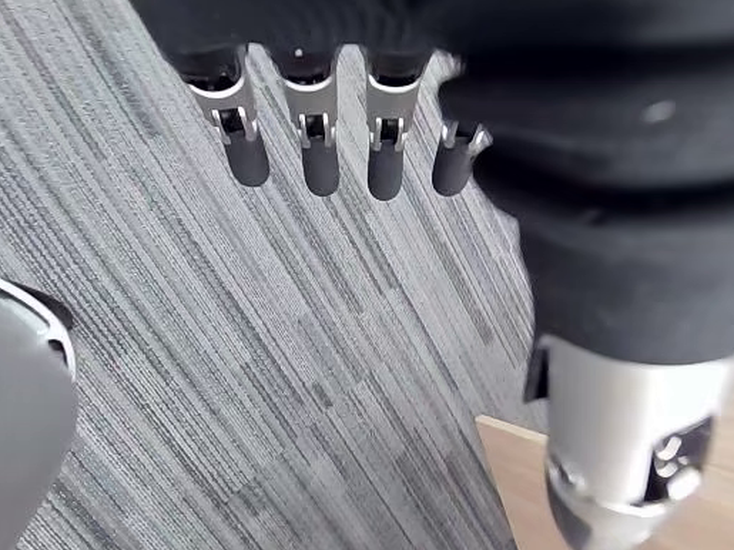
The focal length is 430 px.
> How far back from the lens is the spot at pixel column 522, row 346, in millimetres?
890 millimetres
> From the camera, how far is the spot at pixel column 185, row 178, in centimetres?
57.4 centimetres
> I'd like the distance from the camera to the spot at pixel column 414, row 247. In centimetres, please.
76.2 centimetres
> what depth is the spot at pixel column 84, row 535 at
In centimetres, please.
50.4 centimetres
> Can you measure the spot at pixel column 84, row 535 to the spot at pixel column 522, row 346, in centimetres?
76.7 centimetres
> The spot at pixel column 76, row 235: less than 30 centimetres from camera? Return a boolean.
false
